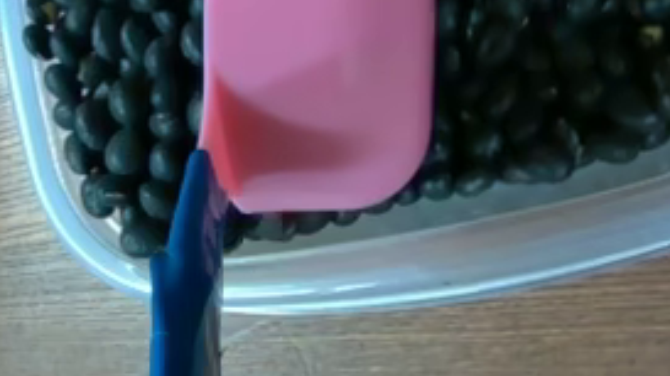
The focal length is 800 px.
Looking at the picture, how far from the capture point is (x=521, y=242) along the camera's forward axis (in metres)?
0.141

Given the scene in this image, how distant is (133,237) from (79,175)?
0.020 m

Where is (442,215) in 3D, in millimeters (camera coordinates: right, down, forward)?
(23, 6, 183)

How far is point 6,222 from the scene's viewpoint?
0.910 feet

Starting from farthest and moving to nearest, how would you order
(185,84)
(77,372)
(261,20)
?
(77,372) > (185,84) > (261,20)

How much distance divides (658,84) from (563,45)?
0.068 ft

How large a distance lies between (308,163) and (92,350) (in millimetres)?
169

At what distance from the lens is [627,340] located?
8.06 inches

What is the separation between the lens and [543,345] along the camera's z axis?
0.695ft

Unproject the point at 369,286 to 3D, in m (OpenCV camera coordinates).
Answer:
(0.006, 0.018, 0.152)

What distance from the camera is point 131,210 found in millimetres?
166

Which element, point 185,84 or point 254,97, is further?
point 185,84

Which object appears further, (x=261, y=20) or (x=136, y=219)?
(x=136, y=219)

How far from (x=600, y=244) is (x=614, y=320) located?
2.97 inches

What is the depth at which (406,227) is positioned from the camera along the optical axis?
0.179 meters

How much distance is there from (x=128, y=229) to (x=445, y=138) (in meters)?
0.072

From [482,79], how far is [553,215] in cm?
4.9

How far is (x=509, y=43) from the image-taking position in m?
0.179

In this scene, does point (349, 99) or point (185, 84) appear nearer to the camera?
point (349, 99)

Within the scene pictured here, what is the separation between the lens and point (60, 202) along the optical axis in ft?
0.567

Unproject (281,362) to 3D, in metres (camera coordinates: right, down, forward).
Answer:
(-0.017, 0.052, 0.240)

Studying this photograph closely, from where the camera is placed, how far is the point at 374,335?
22.8 centimetres

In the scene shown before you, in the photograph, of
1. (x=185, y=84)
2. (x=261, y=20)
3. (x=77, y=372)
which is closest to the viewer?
(x=261, y=20)
